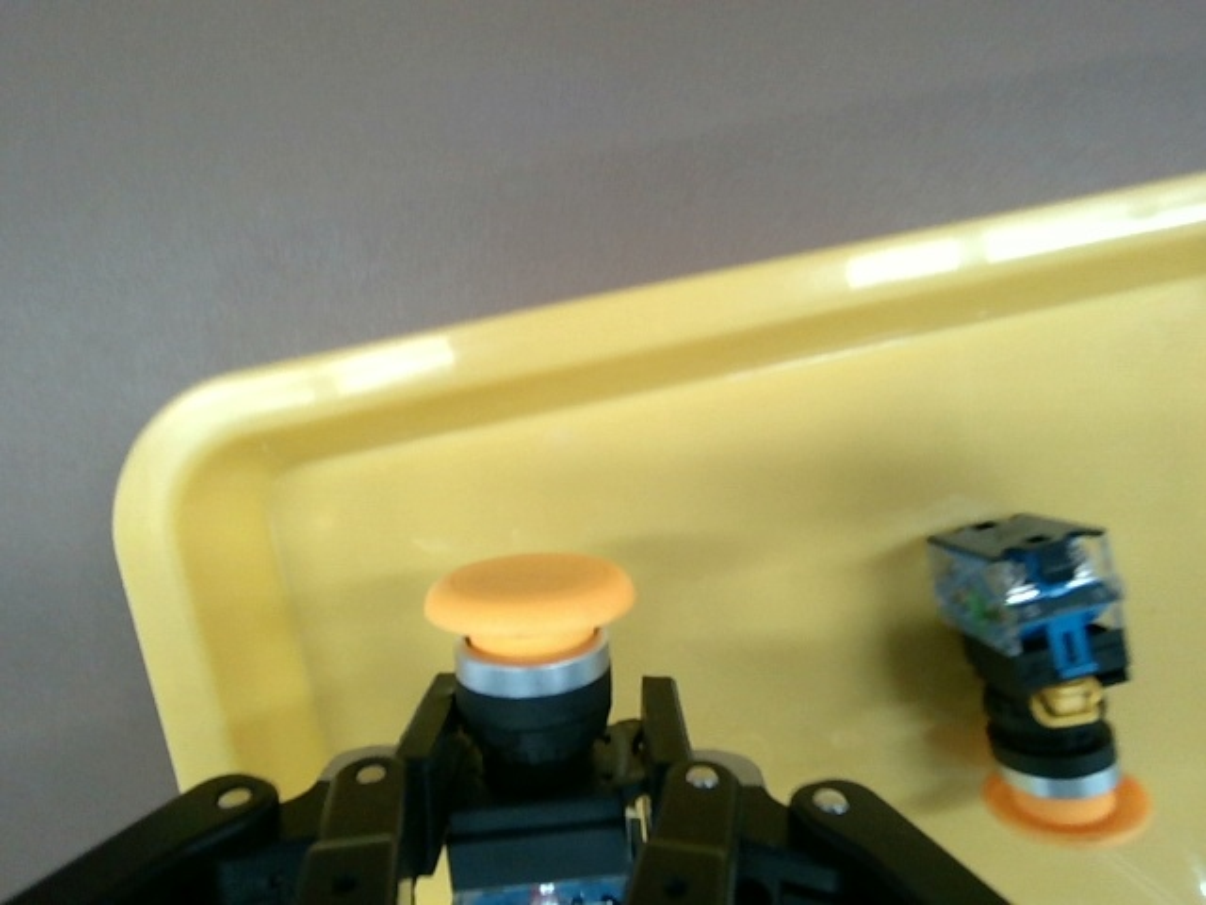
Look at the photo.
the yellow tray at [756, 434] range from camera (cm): 20.1
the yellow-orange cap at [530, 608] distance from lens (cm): 12.2
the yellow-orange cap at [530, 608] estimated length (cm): 3.6
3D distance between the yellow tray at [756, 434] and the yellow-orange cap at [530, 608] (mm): 101
